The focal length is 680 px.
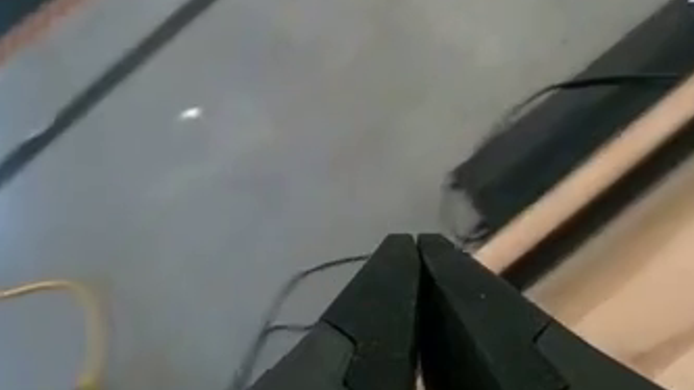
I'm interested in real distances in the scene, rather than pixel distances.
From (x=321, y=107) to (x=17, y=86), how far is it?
103.8cm

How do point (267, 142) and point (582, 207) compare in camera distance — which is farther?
point (267, 142)

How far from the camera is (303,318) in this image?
4.920 ft

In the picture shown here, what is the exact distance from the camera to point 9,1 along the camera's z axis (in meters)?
2.19

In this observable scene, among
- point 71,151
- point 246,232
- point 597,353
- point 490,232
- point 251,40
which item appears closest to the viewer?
point 597,353

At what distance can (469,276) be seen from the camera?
0.293ft

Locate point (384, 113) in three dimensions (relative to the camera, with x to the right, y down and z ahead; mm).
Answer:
(88, -191, 1569)

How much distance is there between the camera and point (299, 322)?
150.0 cm

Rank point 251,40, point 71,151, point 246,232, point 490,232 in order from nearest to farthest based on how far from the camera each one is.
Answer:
point 490,232
point 246,232
point 251,40
point 71,151

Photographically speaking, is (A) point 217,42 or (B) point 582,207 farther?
(A) point 217,42

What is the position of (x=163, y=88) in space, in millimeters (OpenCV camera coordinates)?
(-500, -291, 1832)

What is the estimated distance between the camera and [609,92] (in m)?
0.86

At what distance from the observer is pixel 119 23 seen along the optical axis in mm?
1969

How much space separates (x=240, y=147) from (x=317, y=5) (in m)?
0.42

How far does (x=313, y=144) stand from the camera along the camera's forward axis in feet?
5.29

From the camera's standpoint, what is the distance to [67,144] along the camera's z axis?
1903mm

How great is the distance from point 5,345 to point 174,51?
2.913 ft

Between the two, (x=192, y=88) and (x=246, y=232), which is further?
(x=192, y=88)

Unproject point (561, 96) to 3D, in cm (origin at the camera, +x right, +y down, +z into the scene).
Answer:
(28.9, -13.3, 89.8)

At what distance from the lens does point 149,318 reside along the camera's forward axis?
1641mm

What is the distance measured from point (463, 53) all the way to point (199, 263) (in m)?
0.80

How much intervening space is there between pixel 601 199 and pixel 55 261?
1.63m

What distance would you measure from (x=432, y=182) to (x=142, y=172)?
2.568 ft
